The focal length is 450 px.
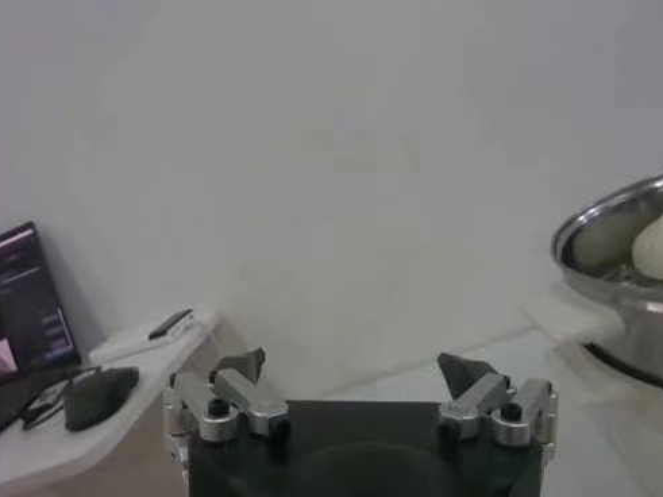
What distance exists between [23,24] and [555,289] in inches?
32.46

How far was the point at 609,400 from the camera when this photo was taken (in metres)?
0.328

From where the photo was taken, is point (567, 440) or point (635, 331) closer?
point (635, 331)

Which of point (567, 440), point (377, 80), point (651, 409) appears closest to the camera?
point (651, 409)

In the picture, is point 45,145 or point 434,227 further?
point 45,145

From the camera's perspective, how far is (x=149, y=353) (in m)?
0.641

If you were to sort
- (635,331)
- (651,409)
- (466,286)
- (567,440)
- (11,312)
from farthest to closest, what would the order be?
(11,312), (466,286), (567,440), (651,409), (635,331)

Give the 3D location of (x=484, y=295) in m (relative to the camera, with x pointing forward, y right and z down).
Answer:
(0.676, 0.234, 0.071)

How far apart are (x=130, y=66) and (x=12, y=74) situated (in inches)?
7.94

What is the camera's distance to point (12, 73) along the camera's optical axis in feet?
2.304

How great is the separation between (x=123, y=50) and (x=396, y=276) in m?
0.538

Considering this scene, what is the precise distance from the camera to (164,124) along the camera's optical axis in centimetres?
68.8

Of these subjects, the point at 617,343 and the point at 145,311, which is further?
the point at 145,311

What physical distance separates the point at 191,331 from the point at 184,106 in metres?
0.342

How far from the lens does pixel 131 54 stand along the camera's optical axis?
2.199ft

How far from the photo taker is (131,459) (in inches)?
32.27

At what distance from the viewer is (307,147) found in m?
0.665

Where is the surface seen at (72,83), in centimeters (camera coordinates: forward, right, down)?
(69.3, -40.5, -25.8)

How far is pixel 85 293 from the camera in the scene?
30.36 inches

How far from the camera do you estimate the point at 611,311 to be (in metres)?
0.308

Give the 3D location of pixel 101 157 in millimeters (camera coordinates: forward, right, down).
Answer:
(713, -369, -146)

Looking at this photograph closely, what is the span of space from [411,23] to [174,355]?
0.557m

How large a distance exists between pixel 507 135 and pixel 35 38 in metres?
0.727
